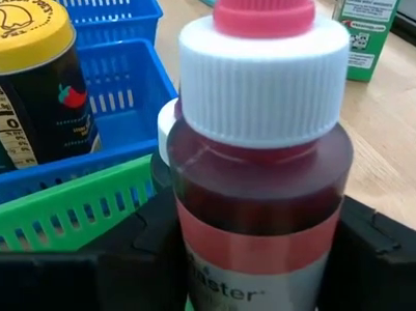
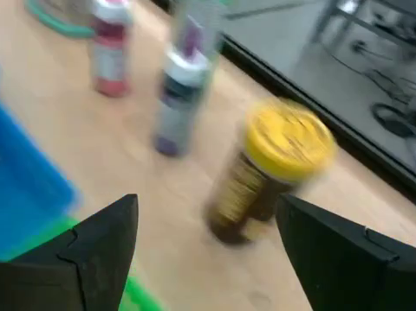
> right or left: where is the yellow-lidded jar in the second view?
right
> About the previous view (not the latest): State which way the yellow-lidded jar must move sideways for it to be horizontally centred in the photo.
right
